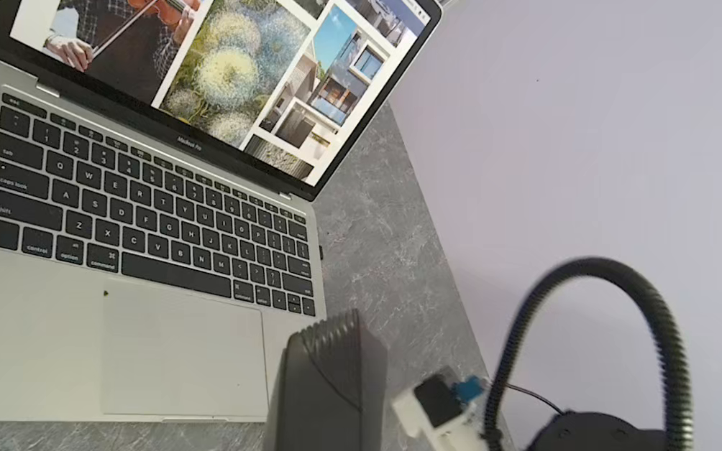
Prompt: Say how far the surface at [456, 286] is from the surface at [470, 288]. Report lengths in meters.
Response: 0.023 m

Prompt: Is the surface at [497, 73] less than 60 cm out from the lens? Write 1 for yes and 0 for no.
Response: 0

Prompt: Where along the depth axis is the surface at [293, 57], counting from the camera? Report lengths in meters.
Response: 0.417 m

